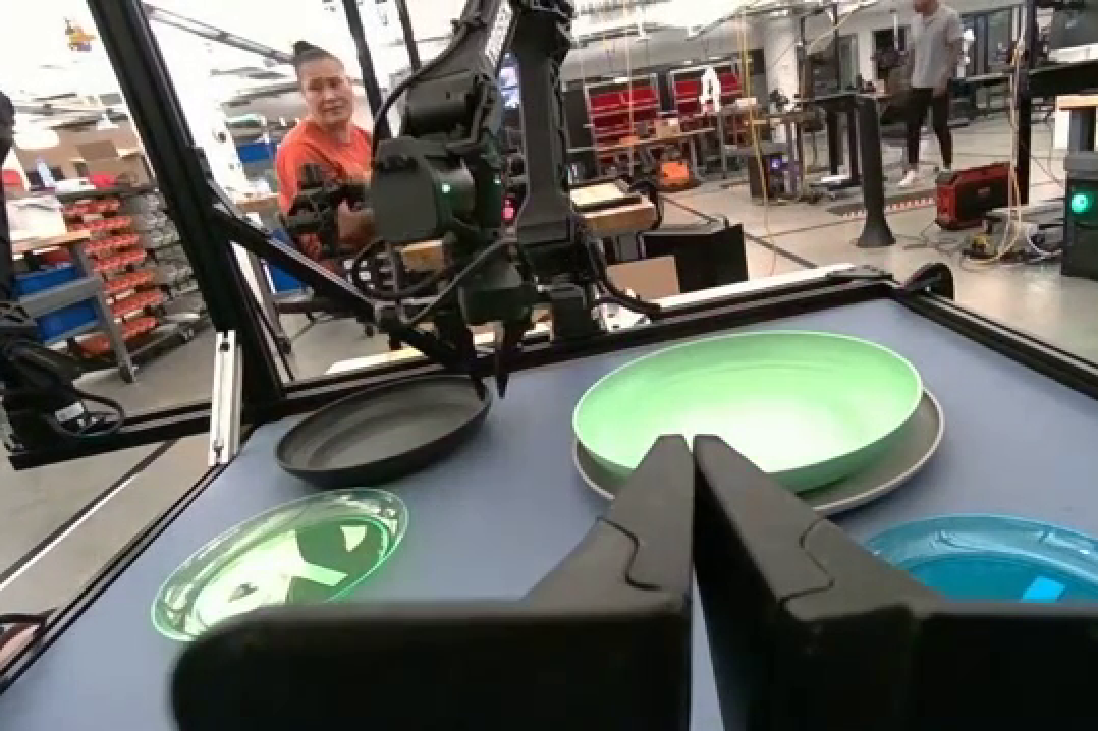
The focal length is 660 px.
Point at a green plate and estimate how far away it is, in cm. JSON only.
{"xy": [805, 396], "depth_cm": 54.4}
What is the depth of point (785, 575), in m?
0.065
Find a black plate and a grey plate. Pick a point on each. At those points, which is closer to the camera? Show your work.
Black plate: at (383, 430), depth ≈ 63.9 cm
Grey plate: at (883, 477), depth ≈ 39.6 cm
Compare the depths: 39.6 < 63.9
Answer: grey plate
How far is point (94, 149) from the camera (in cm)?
402.2
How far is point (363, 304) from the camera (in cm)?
71.4
